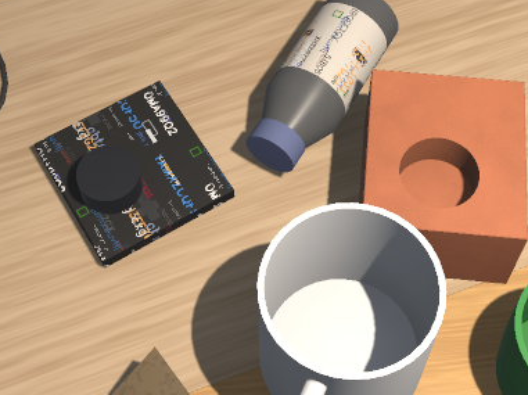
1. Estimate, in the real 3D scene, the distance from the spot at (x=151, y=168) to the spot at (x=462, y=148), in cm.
17.0 centimeters
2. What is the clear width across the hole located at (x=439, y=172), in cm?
4.0 centimeters
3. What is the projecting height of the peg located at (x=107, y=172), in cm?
1.6 centimeters
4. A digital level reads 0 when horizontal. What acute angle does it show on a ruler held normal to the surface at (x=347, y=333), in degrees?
90 deg
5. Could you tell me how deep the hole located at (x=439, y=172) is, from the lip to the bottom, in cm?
2.3 centimeters
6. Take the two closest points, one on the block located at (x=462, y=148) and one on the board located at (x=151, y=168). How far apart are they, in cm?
6.9 centimeters
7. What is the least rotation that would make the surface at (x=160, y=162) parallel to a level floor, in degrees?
0 deg
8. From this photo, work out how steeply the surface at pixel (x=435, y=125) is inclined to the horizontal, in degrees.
0 deg
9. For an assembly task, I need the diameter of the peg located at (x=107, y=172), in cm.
3.4 centimeters
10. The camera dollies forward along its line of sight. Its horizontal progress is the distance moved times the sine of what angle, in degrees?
27 deg
